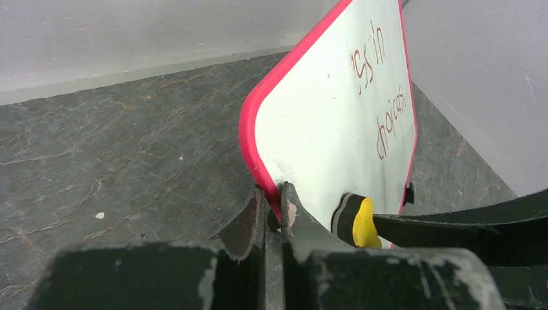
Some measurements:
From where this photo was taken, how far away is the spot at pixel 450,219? 184 millimeters
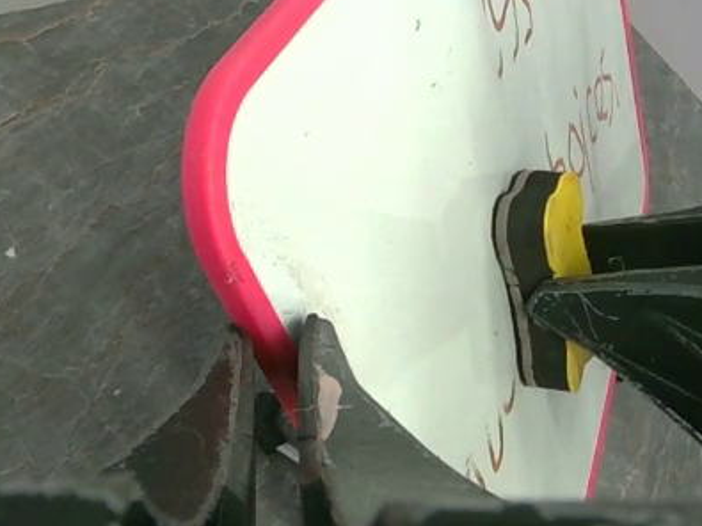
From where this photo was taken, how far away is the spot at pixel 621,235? 255 millimeters
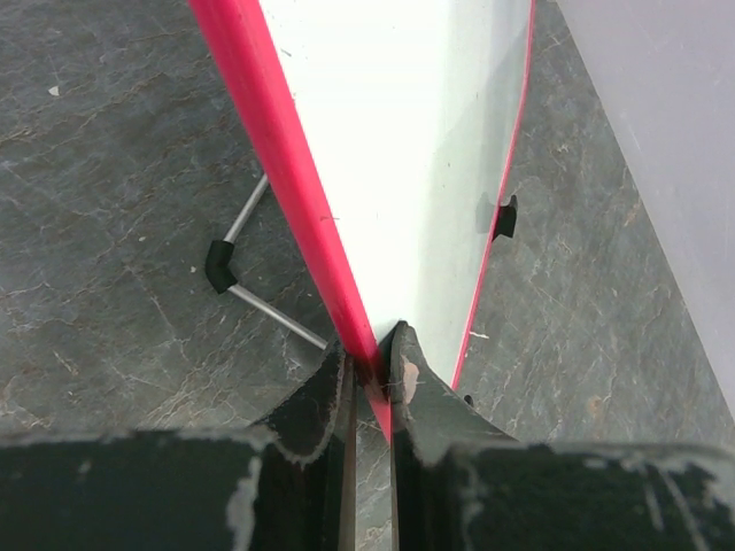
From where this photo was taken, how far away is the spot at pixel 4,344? 187 millimeters
